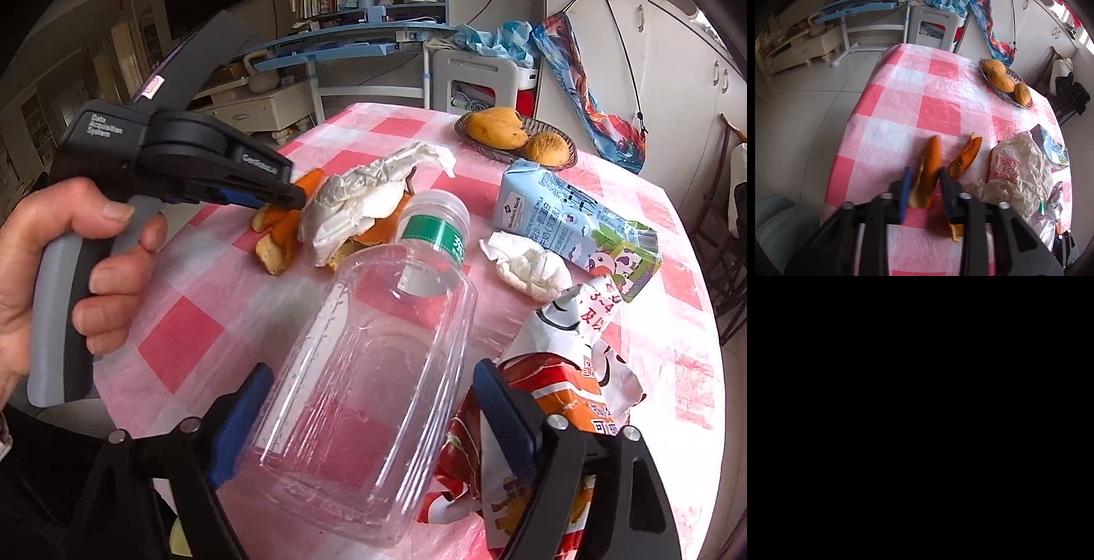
Can you tell how far the spot at (928, 185) is from the camera? Measure in metres. Number only.
Answer:
0.113
Distance of the crumpled white wrapper near (1019, 165) from the lens? Measure in metres. Number only.
Answer:
0.094
Estimate the distance from the camera to the spot at (868, 145). Measure in metres. Number only.
Answer:
0.128
